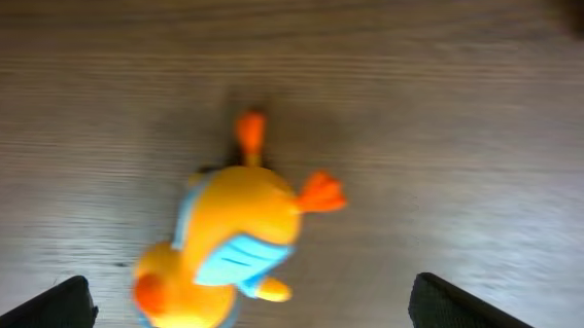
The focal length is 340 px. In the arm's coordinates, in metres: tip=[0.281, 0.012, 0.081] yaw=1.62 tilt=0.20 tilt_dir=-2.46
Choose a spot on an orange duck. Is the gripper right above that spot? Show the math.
Orange duck: pixel (218, 250)
Going straight down, the gripper lands at: (266, 220)
Offset right in the image ≈ -0.020 m
Offset up in the image ≈ -0.012 m
Image right, in the arm's axes = (cos(yaw), sin(yaw)) = (cos(1.62), sin(1.62)) = (-0.049, 0.999)
Image up, in the arm's axes = (-sin(yaw), cos(yaw)) = (-0.999, -0.049)
Move = offset right × image right + offset up × image up = -0.020 × (-0.049, 0.999) + (-0.012) × (-0.999, -0.049) = (0.013, -0.019) m
New position = tip + move = (0.281, 0.012) + (0.013, -0.019) = (0.294, -0.007) m
Length of the move = √(0.013² + (-0.019)²) = 0.023 m
Lined up (within 0.02 m)? 0.023 ≥ 0.02, so no
